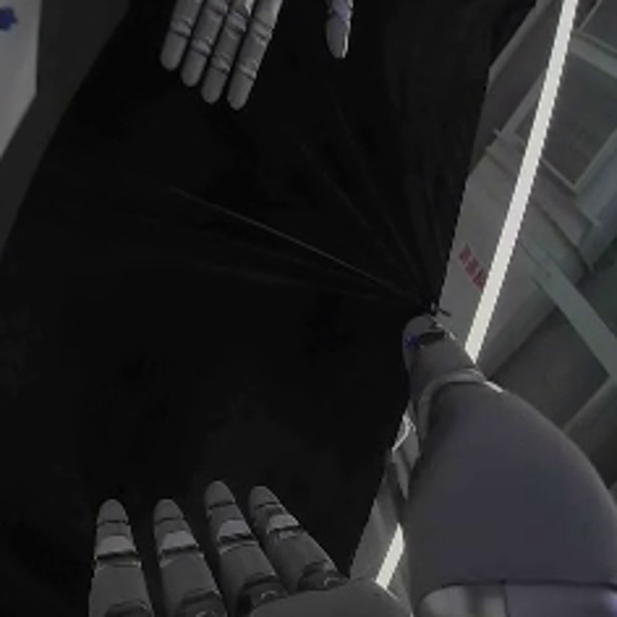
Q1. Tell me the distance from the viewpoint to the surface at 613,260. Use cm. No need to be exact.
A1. Estimated at 173 centimetres.

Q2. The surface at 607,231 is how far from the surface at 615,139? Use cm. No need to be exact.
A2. Straight line: 49 centimetres.

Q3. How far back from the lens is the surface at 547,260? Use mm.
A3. The depth is 1964 millimetres.

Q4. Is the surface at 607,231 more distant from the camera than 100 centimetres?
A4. yes

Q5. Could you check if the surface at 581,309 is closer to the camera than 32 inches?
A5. no

